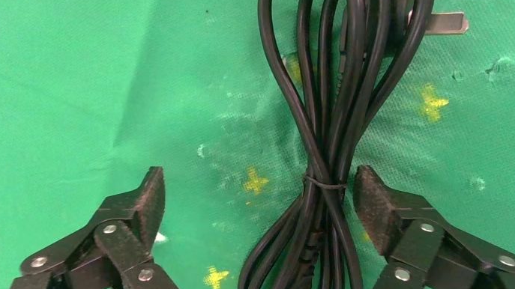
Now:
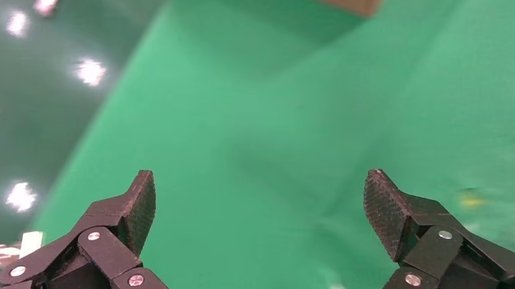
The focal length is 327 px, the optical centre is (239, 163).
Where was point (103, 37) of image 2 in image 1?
out of view
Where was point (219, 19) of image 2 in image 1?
out of view
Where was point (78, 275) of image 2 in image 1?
on the gripper
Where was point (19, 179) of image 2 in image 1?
out of view
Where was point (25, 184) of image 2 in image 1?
out of view
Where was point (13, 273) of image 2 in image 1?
on the gripper
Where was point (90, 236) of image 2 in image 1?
on the gripper
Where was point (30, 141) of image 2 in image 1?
out of view
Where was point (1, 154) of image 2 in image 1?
out of view
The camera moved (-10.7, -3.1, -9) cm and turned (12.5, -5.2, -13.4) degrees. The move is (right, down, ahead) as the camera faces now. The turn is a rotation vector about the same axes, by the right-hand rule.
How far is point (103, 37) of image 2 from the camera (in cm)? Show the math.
Match in image 1: out of view, so can't triangulate
Depth: about 38.4 cm
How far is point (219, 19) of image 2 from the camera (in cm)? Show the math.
Match in image 1: out of view, so can't triangulate
Depth: about 33.3 cm
